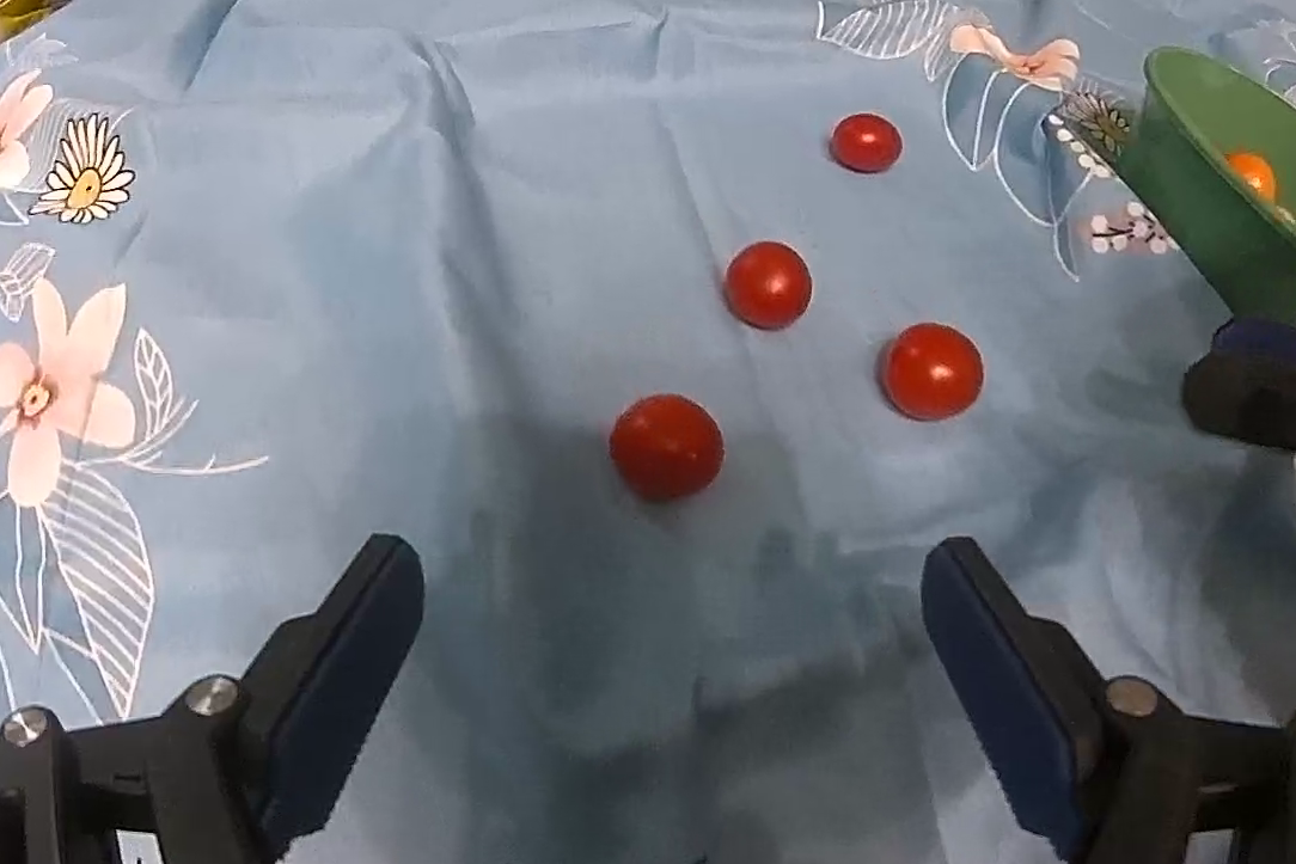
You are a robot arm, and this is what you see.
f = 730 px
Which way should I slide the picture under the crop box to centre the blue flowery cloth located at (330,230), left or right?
right

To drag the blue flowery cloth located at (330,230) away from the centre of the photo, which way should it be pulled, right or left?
left

